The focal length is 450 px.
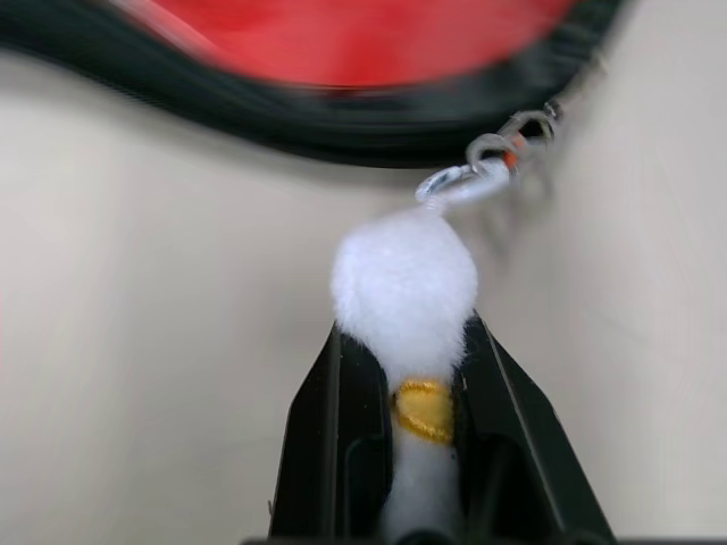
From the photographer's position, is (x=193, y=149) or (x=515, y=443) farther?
(x=193, y=149)

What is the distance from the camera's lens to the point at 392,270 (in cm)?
7.6

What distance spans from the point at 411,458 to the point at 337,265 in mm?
36

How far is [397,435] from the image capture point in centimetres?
6.7

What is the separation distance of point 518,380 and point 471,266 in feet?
0.076

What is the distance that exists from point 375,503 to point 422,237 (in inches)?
1.70

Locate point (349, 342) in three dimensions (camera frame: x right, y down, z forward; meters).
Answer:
(-0.001, 0.011, 0.073)

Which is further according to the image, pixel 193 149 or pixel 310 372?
pixel 193 149

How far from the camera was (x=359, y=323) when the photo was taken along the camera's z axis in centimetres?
7.4

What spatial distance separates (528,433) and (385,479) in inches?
0.81

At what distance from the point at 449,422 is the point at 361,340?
19 mm

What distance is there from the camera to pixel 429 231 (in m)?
0.081

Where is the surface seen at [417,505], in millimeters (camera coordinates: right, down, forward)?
(8, 33, 63)

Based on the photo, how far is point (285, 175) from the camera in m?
0.125

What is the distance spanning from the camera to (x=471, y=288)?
7.8cm

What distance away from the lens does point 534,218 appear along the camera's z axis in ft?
0.428

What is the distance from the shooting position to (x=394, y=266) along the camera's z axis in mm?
76

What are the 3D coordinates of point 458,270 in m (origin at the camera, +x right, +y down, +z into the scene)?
(0.017, 0.000, 0.078)

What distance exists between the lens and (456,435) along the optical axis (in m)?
0.067
